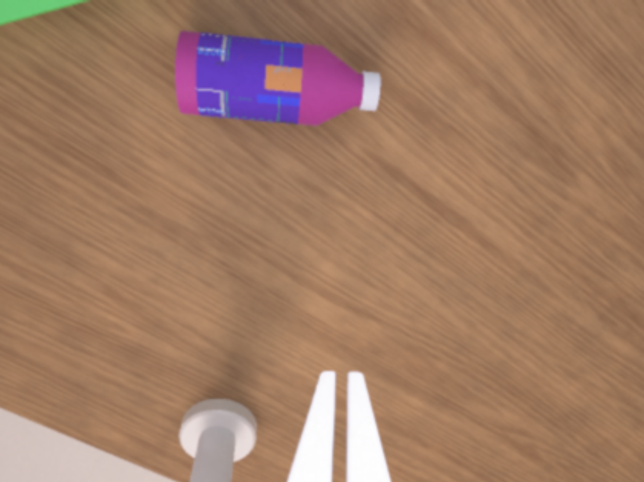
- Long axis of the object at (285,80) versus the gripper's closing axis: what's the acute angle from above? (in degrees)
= 5
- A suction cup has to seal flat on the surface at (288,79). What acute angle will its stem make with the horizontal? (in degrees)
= 73
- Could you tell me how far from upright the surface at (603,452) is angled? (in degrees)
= 90
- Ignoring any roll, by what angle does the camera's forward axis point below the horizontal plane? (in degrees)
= 64
